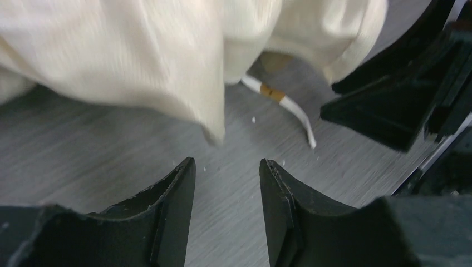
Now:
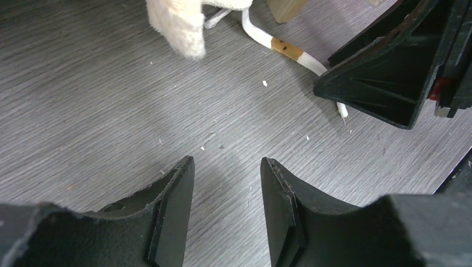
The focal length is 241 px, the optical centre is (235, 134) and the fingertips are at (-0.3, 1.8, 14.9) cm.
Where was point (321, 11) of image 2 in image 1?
[300, 64]
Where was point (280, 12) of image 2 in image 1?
[269, 64]
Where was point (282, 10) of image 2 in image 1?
[271, 62]
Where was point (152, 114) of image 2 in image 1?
[168, 142]
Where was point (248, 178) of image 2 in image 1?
[237, 193]
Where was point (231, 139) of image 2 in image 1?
[227, 162]
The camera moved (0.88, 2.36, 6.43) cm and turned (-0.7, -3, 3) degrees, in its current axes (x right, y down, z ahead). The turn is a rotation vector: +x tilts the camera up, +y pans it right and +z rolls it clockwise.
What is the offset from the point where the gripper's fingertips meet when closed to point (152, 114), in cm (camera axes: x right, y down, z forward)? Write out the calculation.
Match in image 1: (168, 142)
Lens distortion: small
Corrected for the turn = (168, 142) rotated by (0.7, 3, -3) degrees = (182, 142)
Parallax in x = 182 - 152 = 30 px
Pixels from centre = 182 - 235 = -53 px
Depth = (focal length * move right - pixels from centre * move ahead) / parallax = (241 * 0.88 - (-53) * 6.43) / 30 = (212.08 - (-340.79)) / 30 = 552.87 / 30 = 18.4 cm
Right of the camera = (x - centre x) * depth / focal length = (152 - 235) * 18.4 / 241 = -6.3 cm
Down from the camera = (y - centre y) * depth / focal length = (114 - 134) * 18.4 / 241 = -1.5 cm
From the fingertips = (right, down, depth) - fingertips = (-6.3, -1.5, 18.4) - (-0.3, 1.8, 14.9) = (-6.0, -3.3, 3.5) cm
Would closing now pinch that exact spot? no
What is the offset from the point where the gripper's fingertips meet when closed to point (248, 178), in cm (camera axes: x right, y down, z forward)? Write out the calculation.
Match in image 1: (237, 193)
Lens distortion: small
Corrected for the turn = (237, 193) rotated by (0.7, 3, -3) degrees = (253, 189)
Parallax in y = 189 - 178 = 11 px
Pixels from centre = 189 - 134 = 55 px
Depth = (focal length * move down - pixels from centre * move ahead) / parallax = (241 * 2.36 - 55 * 6.43) / 11 = (568.76 - 353.65) / 11 = 215.11 / 11 = 19.6 cm
Right of the camera = (x - centre x) * depth / focal length = (248 - 235) * 19.6 / 241 = 1.1 cm
Down from the camera = (y - centre y) * depth / focal length = (178 - 134) * 19.6 / 241 = 3.6 cm
From the fingertips = (right, down, depth) - fingertips = (1.1, 3.6, 19.6) - (-0.3, 1.8, 14.9) = (1.4, 1.8, 4.7) cm
Would closing now pinch that exact spot? no
